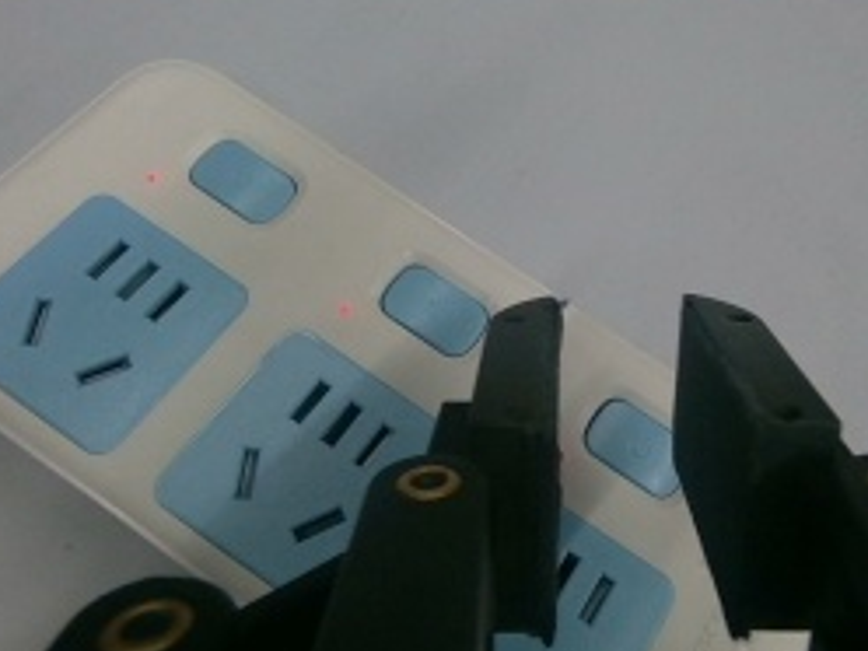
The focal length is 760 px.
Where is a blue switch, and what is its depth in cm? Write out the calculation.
Location: (232, 173)
Edges: (205, 156), (283, 208)
Apparent size = √((283 − 205)² + (208 − 156)²) = 94 px
Real size ≈ 1.7 cm
Depth = focal length × real size ÷ apparent size = 760 × 1.7 ÷ 94 = 13.7 cm
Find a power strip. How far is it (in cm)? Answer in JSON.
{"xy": [190, 302], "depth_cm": 12.5}
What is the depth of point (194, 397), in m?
0.119
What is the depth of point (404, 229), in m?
0.141
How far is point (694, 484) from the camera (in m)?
0.094
